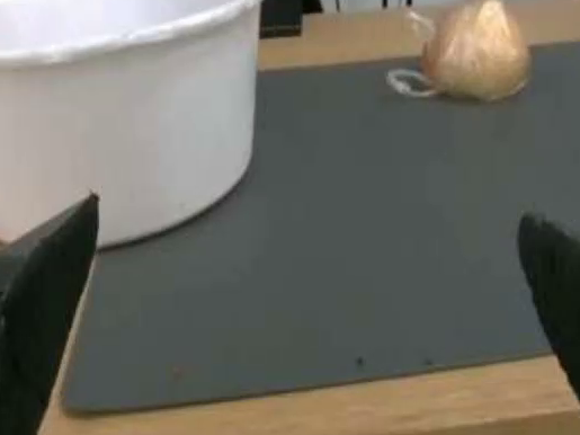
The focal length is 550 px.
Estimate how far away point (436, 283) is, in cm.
26.5
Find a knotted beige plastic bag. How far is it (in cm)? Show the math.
Location: (476, 58)
Edge pixels: (389, 74), (524, 36)
Size in the image = sqrt((524 - 389)^2 + (74 - 36)^2) = 140 px
Real size: about 11.3 cm
Depth = focal length * real size / size in the image = 550 * 11.3 / 140 = 44.4 cm
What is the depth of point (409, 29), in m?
0.691
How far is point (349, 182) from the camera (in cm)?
35.7
